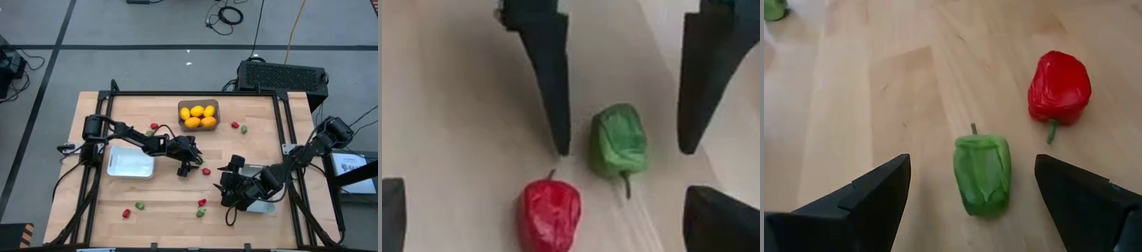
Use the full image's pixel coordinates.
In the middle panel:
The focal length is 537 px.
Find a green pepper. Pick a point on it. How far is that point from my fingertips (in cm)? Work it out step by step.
Where the fingertips would meet: at (552, 203), depth ≈ 10.9 cm
Green pepper: at (618, 143), depth ≈ 26.1 cm
Ahead = object depth − fingertip depth = 26.1 − 10.9 = 15.2 cm
Right of the fingertips ≈ 4.7 cm
Down from the fingertips ≈ -0.3 cm
Straight-line distance = √(ahead² + right² + down²) = √(15.2² + 4.7² + (-0.3)²) = 15.9 cm
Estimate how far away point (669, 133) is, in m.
0.30
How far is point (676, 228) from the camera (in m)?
0.27
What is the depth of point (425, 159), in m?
0.26
